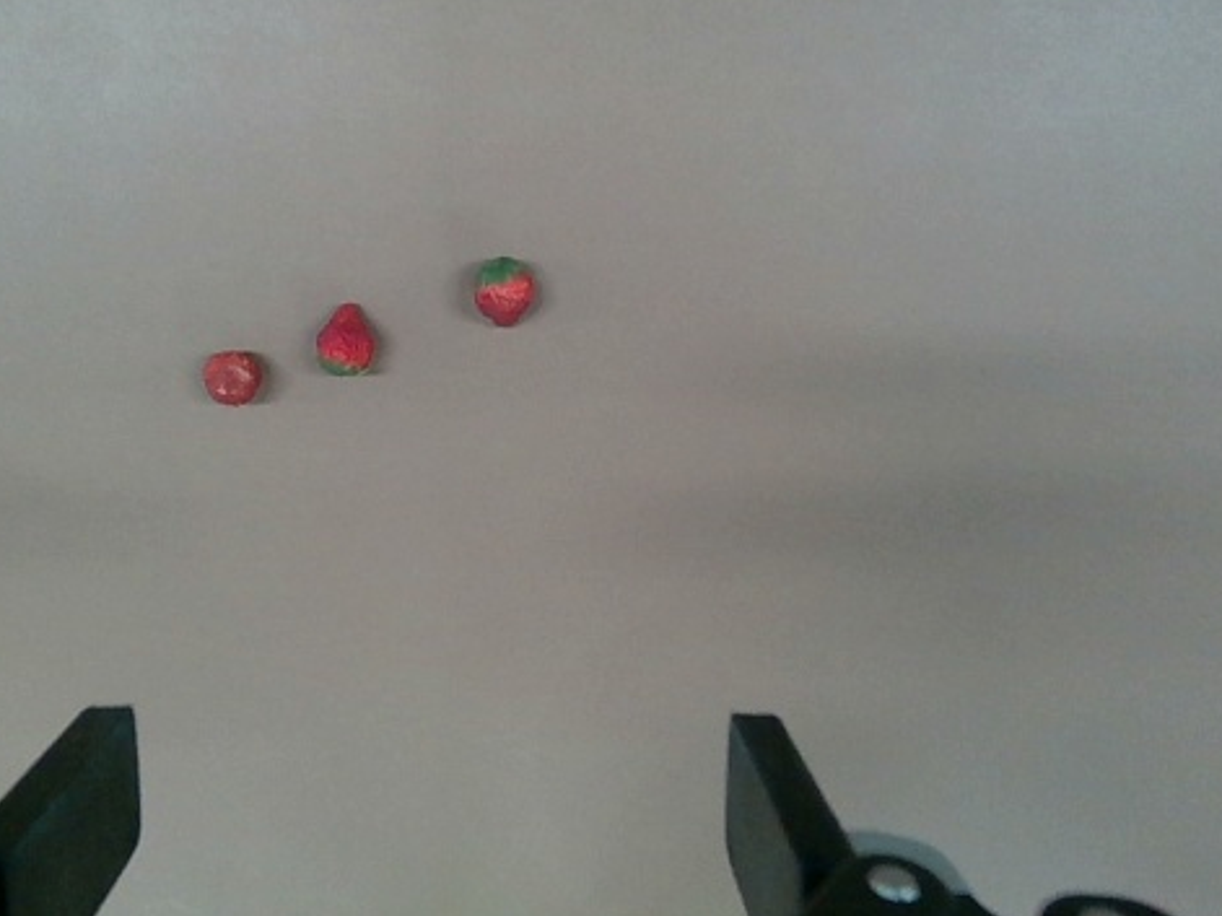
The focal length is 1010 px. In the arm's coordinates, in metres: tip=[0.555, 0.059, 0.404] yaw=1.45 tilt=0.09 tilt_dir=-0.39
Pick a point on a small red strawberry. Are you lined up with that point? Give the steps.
Small red strawberry: pixel (507, 286)
Where the gripper would land: (499, 332)
Offset right in the image ≈ 0.005 m
Offset up in the image ≈ 0.028 m
Image right, in the arm's axes = (cos(yaw), sin(yaw)) = (cos(1.45), sin(1.45)) = (0.121, 0.993)
Image up, in the arm's axes = (-sin(yaw), cos(yaw)) = (-0.993, 0.121)
Move = offset right · image right + offset up · image up = 0.005 · (0.121, 0.993) + 0.028 · (-0.993, 0.121) = (-0.027, 0.008) m
Target = tip + move = (0.555, 0.059) + (-0.027, 0.008) = (0.528, 0.067) m
Distance to move = √((-0.027)² + 0.008²) = 0.028 m
Lined up (within 0.02 m)? 0.028 ≥ 0.02, so no
